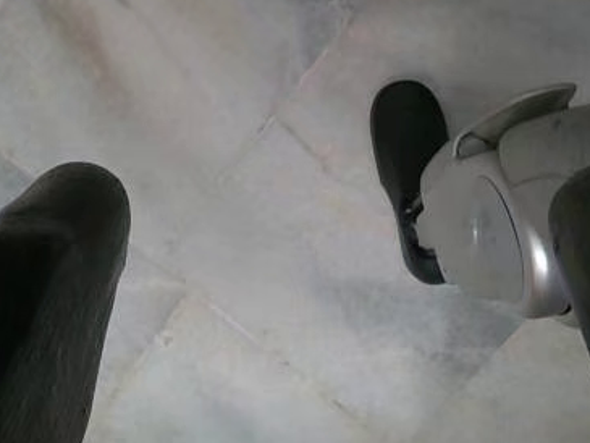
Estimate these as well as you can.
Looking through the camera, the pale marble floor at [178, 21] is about 59 cm away.
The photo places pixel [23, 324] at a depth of 7 cm.
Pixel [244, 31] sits 59 cm from the camera.
